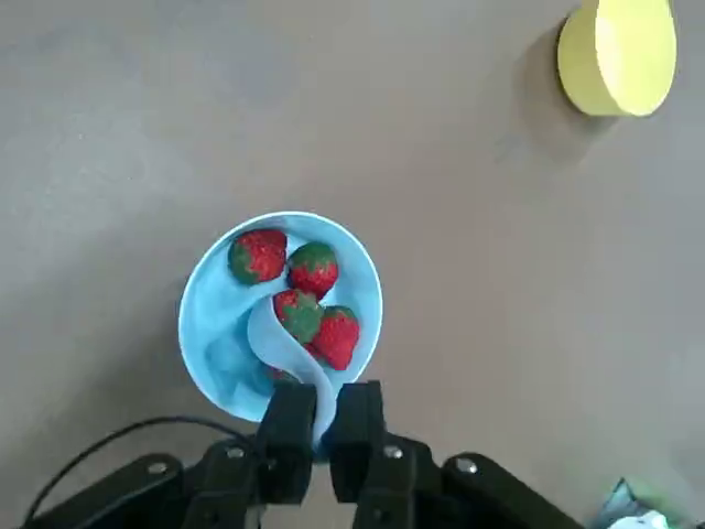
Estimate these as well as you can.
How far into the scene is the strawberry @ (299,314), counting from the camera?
24.5 cm.

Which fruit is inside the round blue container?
strawberries

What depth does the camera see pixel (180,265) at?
It's roughly 25.3 cm from the lens.

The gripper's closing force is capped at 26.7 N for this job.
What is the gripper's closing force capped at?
26.7 N

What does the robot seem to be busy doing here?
scooping or stirring with a spoon

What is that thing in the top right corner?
a yellow cup

